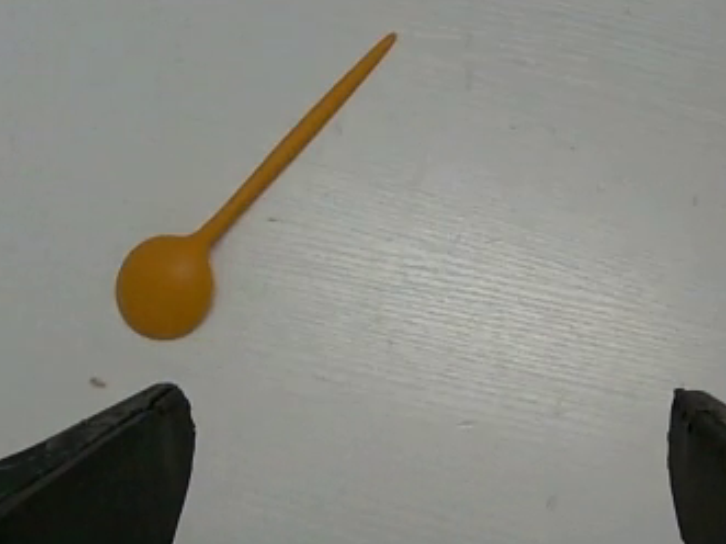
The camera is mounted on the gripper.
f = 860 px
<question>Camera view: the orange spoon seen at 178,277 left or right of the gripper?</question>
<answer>left</answer>
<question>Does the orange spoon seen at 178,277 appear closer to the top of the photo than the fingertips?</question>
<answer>yes</answer>
